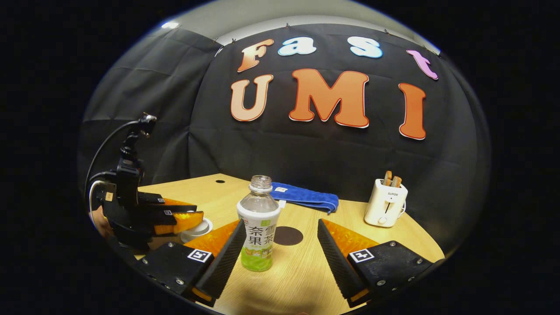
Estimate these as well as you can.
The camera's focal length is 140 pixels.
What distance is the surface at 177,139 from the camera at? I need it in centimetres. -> 81 cm
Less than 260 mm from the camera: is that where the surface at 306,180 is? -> no
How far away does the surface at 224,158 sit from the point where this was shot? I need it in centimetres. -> 82 cm
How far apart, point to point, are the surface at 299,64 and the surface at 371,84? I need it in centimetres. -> 39 cm
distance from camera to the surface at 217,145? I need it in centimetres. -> 84 cm
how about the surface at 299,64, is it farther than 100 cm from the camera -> no
